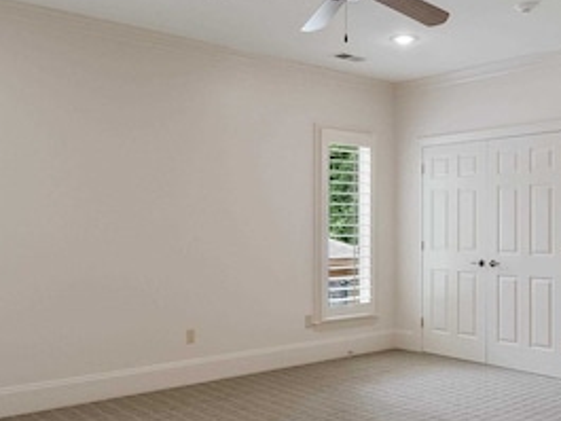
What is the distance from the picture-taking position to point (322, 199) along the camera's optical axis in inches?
252

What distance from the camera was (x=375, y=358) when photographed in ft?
21.1

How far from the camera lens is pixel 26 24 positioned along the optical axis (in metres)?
4.83

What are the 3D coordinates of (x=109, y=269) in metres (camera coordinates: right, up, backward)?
(-1.31, -0.46, -5.18)

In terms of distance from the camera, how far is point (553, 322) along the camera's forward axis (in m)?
5.50

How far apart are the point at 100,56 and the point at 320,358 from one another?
3.39 metres

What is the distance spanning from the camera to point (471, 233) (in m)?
6.25

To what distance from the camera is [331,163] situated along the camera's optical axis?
6.56 metres

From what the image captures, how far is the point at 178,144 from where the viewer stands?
5.55 m

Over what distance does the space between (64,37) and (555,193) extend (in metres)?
4.20

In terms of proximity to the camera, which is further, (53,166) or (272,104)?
(272,104)

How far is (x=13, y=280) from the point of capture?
15.6 ft

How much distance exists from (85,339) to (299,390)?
1705mm

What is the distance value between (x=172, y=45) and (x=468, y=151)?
9.68 feet

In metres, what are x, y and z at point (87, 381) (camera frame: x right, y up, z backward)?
(-1.43, -1.30, -5.04)

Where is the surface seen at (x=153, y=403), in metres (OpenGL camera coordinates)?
(-0.94, -1.46, -5.01)

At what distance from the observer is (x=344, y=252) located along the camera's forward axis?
21.6ft

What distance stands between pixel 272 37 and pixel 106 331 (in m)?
2.68

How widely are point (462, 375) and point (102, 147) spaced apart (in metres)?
3.60

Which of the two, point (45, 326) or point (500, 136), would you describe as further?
point (500, 136)
